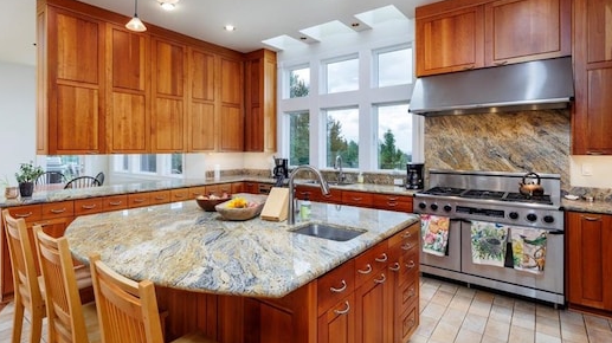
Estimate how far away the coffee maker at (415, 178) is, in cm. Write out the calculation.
Endpoints: (415, 162), (415, 190)
Physical size ≈ 32.6 cm
Apparent size = 190 − 162 = 28 px
Focal length ≈ 340 px
Depth = focal length × physical size / apparent size = 340 × 32.6 / 28 = 395.9 cm
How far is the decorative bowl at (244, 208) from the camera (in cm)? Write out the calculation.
Endpoints: (215, 207), (263, 207)
Physical size ≈ 31.1 cm
Apparent size = 263 − 215 = 48 px
Depth = focal length × physical size / apparent size = 340 × 31.1 / 48 = 220.3 cm
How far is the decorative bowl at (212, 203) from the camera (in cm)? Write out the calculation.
Endpoints: (196, 202), (231, 197)
Physical size ≈ 25.5 cm
Apparent size = √((231 − 196)² + (202 − 197)²) = 35 px
Depth = focal length × physical size / apparent size = 340 × 25.5 / 35 = 247.7 cm
